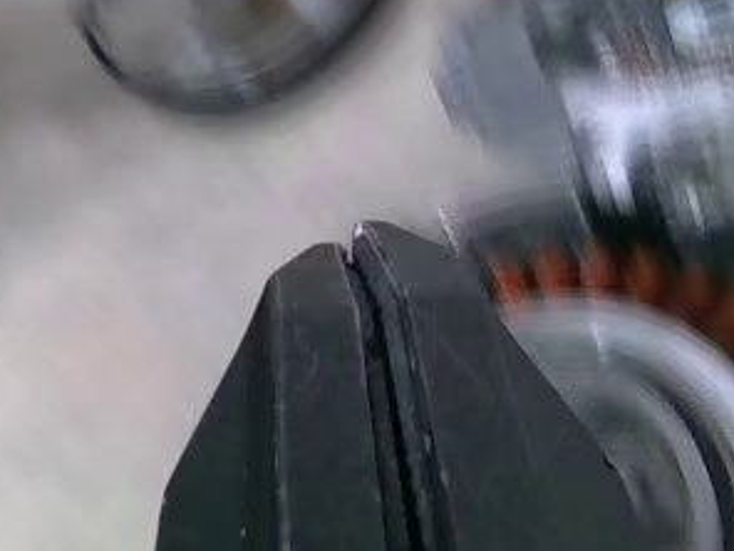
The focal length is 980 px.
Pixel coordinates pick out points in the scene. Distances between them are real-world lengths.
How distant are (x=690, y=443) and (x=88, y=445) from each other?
4.54 inches

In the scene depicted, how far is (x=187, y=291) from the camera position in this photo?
200mm

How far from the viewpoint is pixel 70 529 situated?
0.586 ft

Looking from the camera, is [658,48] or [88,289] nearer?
[658,48]

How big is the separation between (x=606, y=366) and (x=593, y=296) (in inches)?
0.41

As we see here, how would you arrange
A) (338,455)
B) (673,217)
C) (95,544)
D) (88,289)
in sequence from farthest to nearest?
(88,289)
(95,544)
(673,217)
(338,455)

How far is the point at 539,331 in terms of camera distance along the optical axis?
5.34 inches

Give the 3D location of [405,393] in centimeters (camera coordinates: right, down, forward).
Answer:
(0.3, 0.8, 7.0)

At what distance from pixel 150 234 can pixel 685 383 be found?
0.422ft

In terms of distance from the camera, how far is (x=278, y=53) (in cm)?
21.6

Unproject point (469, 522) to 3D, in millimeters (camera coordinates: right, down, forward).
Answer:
(6, 15, 62)

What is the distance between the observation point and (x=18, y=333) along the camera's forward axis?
21.8 centimetres

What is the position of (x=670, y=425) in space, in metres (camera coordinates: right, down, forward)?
(0.036, 0.018, 0.123)

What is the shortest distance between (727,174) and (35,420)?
141mm

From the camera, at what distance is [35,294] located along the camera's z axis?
0.22 metres

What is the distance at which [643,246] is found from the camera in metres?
0.14

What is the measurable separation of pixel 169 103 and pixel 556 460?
182 millimetres

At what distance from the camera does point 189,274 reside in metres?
0.20

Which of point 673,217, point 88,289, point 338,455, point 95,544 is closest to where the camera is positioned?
point 338,455

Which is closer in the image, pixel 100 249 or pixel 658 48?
pixel 658 48

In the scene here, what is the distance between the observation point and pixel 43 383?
205 mm
